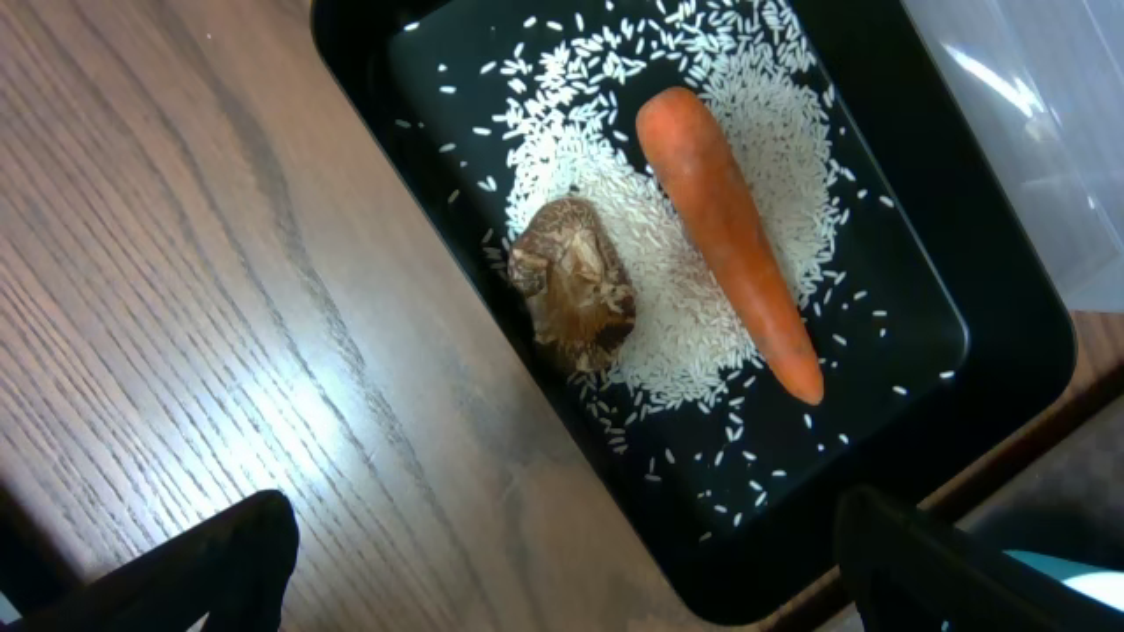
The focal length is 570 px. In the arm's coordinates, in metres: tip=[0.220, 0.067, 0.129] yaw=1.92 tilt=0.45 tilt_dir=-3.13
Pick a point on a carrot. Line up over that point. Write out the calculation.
Carrot: at (685, 143)
Where the gripper would land: (510, 387)
Gap right in the image ≈ 0.061 m
Gap up in the image ≈ 0.094 m
Image right, in the arm's axes = (cos(yaw), sin(yaw)) = (cos(1.92), sin(1.92)) = (-0.342, 0.940)
Image up, in the arm's axes = (-sin(yaw), cos(yaw)) = (-0.940, -0.342)
Move = gap right × image right + gap up × image up = 0.061 × (-0.342, 0.940) + 0.094 × (-0.940, -0.342) = (-0.109, 0.025) m
Goal = tip + move = (0.220, 0.067) + (-0.109, 0.025) = (0.111, 0.092) m
Distance to move = √((-0.109)² + 0.025²) = 0.112 m
Lined up already (within 0.02 m)? 0.112 ≥ 0.02, so no
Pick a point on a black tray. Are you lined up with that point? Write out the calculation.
Black tray: at (977, 325)
Where the gripper would land: (510, 387)
Gap right in the image ≈ 0.208 m
Gap up in the image ≈ 0.027 m
Image right, in the arm's axes = (cos(yaw), sin(yaw)) = (cos(1.92), sin(1.92)) = (-0.342, 0.940)
Image up, in the arm's axes = (-sin(yaw), cos(yaw)) = (-0.940, -0.342)
Move = gap right × image right + gap up × image up = 0.208 × (-0.342, 0.940) + 0.027 × (-0.940, -0.342) = (-0.097, 0.186) m
Goal = tip + move = (0.220, 0.067) + (-0.097, 0.186) = (0.123, 0.253) m
Distance to move = √((-0.097)² + 0.186²) = 0.210 m
Lined up (within 0.02 m)? 0.210 ≥ 0.02, so no
